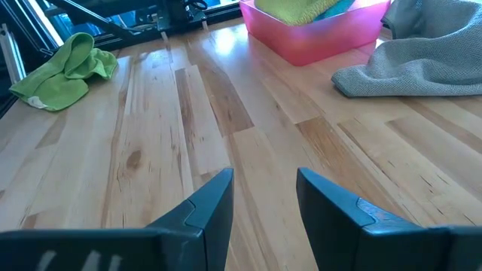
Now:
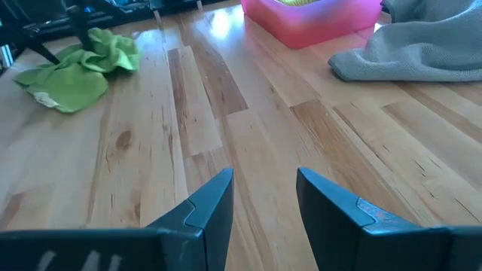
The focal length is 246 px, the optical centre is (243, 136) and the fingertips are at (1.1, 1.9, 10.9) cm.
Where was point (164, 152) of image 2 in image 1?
[173, 171]
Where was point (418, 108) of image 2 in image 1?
[422, 123]
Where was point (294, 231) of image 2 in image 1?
[301, 248]
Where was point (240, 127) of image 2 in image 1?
[246, 145]
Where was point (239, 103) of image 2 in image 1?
[245, 121]
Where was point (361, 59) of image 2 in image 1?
[363, 75]
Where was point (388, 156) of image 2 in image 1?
[394, 172]
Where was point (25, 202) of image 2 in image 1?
[39, 223]
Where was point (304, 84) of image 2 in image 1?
[308, 101]
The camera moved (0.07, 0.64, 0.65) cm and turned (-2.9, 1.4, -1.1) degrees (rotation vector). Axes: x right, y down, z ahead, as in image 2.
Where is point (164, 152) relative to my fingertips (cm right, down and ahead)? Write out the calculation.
Match in image 1: (173, 171)
Lens distortion: small
Without the rotation = (173, 171) rotated by (2.9, -1.4, 1.1) degrees = (166, 157)
Shift in y = 157 - 152 = 5 px, too small to triangulate
Estimated depth ≈ 26.6 cm
Right of the camera = (x - centre x) * depth / focal length = (164 - 243) * 26.6 / 246 = -8.5 cm
Down from the camera = (y - centre y) * depth / focal length = (152 - 136) * 26.6 / 246 = 1.7 cm
Offset = (right, down, depth) - fingertips = (-8.5, 1.7, 26.6) - (1.1, 1.9, 10.9) = (-9.6, -0.2, 15.7) cm
Between the fingers? no
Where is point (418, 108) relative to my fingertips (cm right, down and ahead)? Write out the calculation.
Match in image 1: (422, 123)
Lens distortion: small
Without the rotation = (422, 123) rotated by (2.9, -1.4, 1.1) degrees = (414, 114)
Shift in y = 114 - 108 = 6 px, too small to triangulate
Estimated depth ≈ 26.5 cm
Right of the camera ≈ 19.0 cm
Down from the camera ≈ -3.1 cm
Offset = (right, down, depth) - fingertips = (19.0, -3.1, 26.5) - (1.1, 1.9, 10.9) = (17.9, -5.0, 15.6) cm
Between the fingers? no
